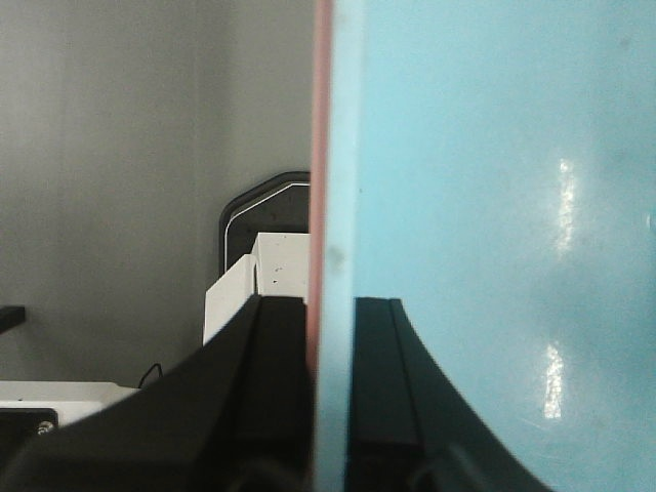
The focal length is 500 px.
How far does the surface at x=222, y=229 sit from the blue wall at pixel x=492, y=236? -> 82.4 cm
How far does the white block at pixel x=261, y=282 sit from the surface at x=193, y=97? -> 42.4 cm
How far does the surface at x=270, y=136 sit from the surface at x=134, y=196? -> 30.8 cm
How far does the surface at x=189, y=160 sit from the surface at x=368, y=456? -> 101.6 cm
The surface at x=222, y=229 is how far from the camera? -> 97.9 cm
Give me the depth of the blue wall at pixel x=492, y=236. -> 19.4 cm
